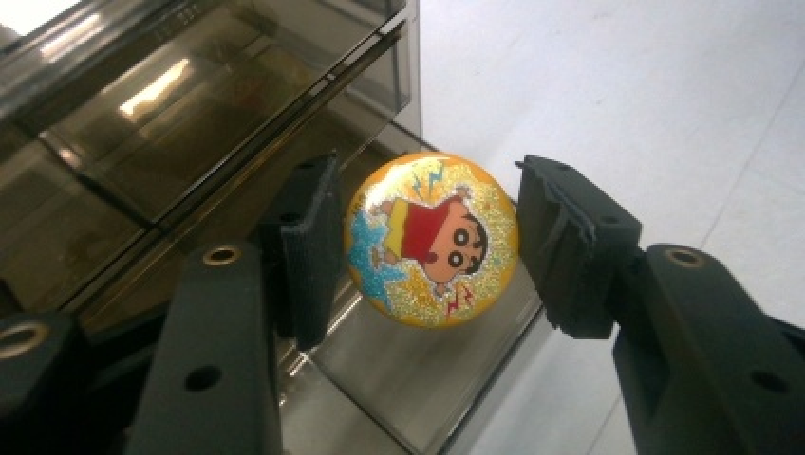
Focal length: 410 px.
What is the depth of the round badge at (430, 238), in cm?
9.8
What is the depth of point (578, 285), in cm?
8.4
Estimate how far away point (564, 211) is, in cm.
8.9
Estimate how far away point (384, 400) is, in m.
0.129
